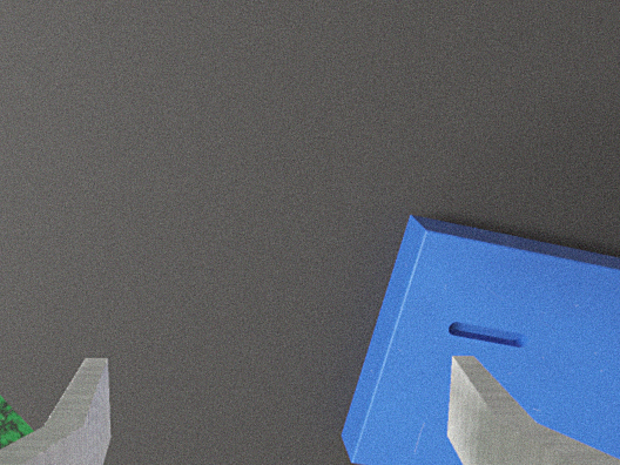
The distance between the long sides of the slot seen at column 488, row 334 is 6 mm.
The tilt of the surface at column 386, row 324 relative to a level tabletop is 90 degrees.
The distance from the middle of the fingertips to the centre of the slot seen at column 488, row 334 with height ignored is 123 mm.
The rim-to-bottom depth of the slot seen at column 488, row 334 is 6 mm.
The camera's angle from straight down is 23 degrees.
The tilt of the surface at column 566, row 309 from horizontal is 0 degrees.
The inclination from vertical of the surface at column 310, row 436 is 90 degrees.
